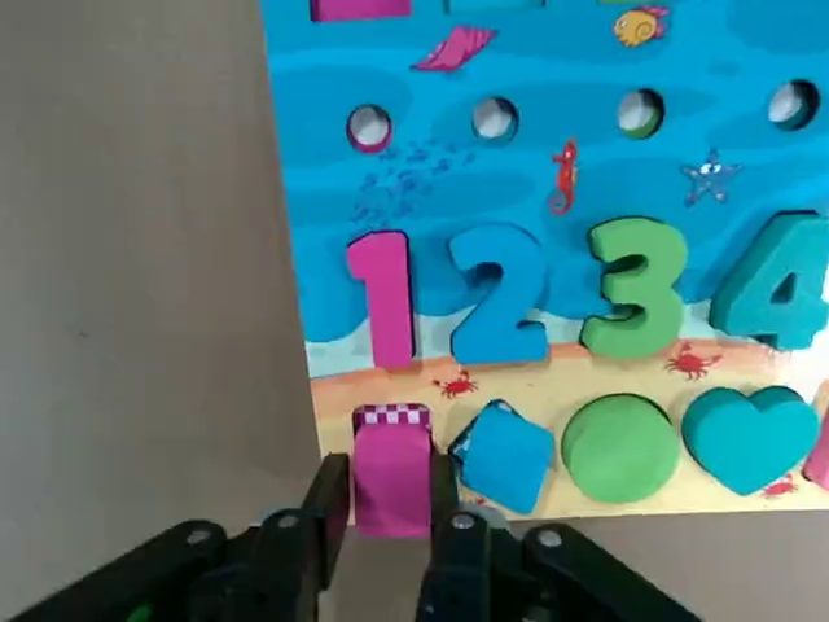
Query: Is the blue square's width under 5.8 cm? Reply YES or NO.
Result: YES.
